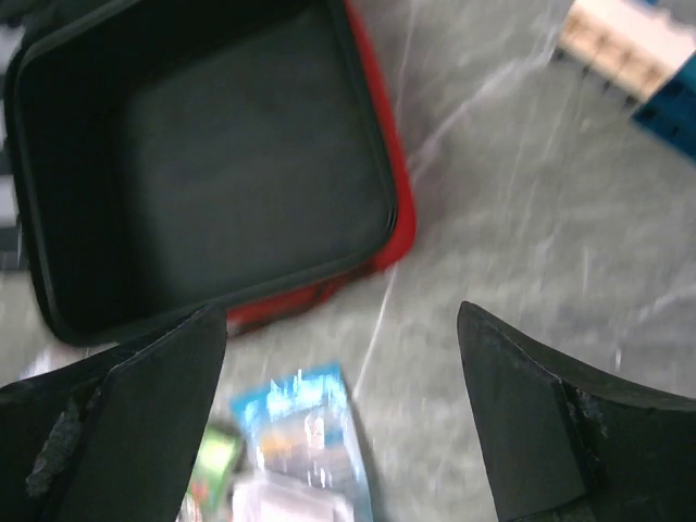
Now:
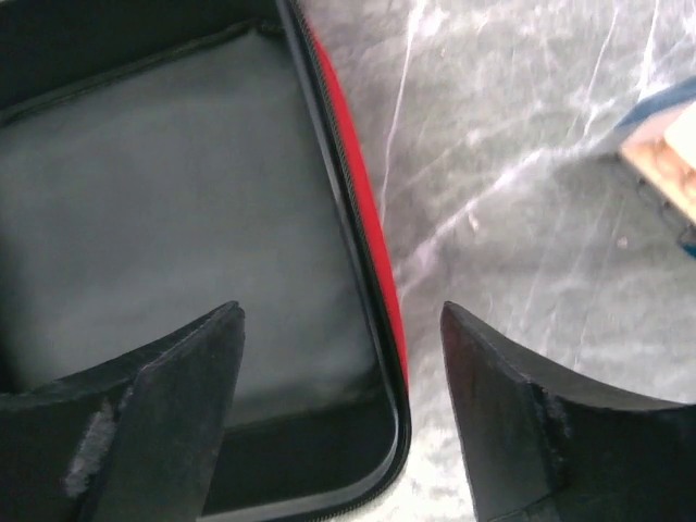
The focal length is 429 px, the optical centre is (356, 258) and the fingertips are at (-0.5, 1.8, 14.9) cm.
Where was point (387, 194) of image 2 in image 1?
[402, 105]
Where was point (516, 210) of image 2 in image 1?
[497, 108]
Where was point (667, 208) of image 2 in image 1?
[608, 88]
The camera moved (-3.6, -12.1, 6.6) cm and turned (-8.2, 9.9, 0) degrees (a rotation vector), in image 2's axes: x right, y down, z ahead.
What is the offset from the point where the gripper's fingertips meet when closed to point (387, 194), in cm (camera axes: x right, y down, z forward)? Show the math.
Same point in image 1: (402, 105)
Lens distortion: small
Without the rotation = (402, 105) rotated by (8.2, -9.9, 0) degrees = (328, 32)
Disparity in y = 32 - 194 = -162 px
Pixels from centre = 32 - 258 = -226 px
Depth = (focal length × move down - pixels from centre × move ahead) / disparity = (429 × (-12.1) - (-226) × 6.6) / (-162) = (-5190.9 - (-1491.6)) / (-162) = -3699.3 / (-162) = 22.8 cm
Right of the camera = (x - centre x) × depth / focal length = (387 - 356) × 22.8 / 429 = 1.6 cm
Down from the camera = (y - centre y) × depth / focal length = (194 - 258) × 22.8 / 429 = -3.4 cm
Offset = (right, down, depth) - fingertips = (1.6, -3.4, 22.8) - (-0.5, 1.8, 14.9) = (2.1, -5.2, 7.9) cm
Would closing now pinch that exact spot? no
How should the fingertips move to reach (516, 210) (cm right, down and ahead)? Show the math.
Same point in image 1: (497, 108)
Lens distortion: small
Without the rotation = (497, 108) rotated by (8.2, -9.9, 0) degrees = (425, 43)
Disparity in y = 43 - 210 = -167 px
Pixels from centre = 43 - 258 = -215 px
Depth = (focal length × move down - pixels from centre × move ahead) / disparity = (429 × (-12.1) - (-215) × 6.6) / (-167) = (-5190.9 - (-1419)) / (-167) = -3771.9 / (-167) = 22.6 cm
Right of the camera = (x - centre x) × depth / focal length = (516 - 356) × 22.6 / 429 = 8.4 cm
Down from the camera = (y - centre y) × depth / focal length = (210 - 258) × 22.6 / 429 = -2.5 cm
Offset = (right, down, depth) - fingertips = (8.4, -2.5, 22.6) - (-0.5, 1.8, 14.9) = (8.9, -4.3, 7.7) cm
Would closing now pinch that exact spot? no
